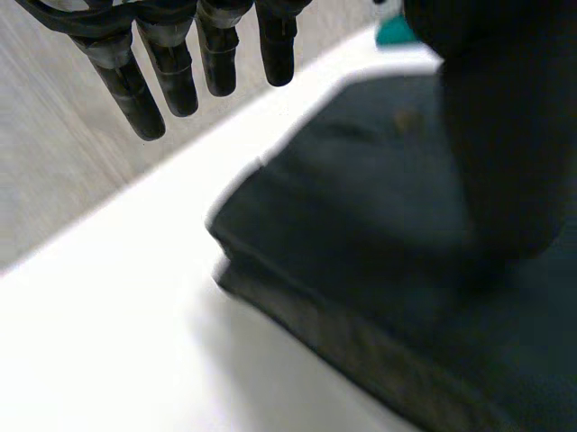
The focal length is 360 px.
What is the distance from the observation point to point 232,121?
2.086 feet

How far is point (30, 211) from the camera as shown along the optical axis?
499 millimetres

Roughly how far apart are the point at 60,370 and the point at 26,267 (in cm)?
28.1

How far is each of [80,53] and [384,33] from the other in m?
0.455

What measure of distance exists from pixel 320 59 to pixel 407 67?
0.323m

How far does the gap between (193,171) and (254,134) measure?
0.336 ft

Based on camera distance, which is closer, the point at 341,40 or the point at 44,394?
the point at 44,394

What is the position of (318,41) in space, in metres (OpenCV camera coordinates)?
(0.062, -0.378, 0.749)

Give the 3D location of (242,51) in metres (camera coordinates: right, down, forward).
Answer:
(-0.087, -0.308, 0.646)

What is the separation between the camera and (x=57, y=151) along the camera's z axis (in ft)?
1.655

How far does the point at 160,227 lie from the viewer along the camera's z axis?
1.287 feet

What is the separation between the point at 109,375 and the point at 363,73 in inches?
19.18

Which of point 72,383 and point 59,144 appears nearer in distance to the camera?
point 72,383

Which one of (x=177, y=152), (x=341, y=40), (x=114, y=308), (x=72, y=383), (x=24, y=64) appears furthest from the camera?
(x=341, y=40)

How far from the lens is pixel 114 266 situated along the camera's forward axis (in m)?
0.360

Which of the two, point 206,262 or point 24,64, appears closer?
point 206,262

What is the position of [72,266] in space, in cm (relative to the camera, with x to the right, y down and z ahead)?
(-25.1, 5.5, 40.7)

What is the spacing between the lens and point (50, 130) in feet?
1.622

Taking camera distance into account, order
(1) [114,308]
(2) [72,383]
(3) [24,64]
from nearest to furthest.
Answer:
(2) [72,383], (1) [114,308], (3) [24,64]

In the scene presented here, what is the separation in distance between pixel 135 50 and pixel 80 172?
0.204 metres

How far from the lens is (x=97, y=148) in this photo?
0.535 m

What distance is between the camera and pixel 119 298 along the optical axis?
30.9 centimetres

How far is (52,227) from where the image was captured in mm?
520
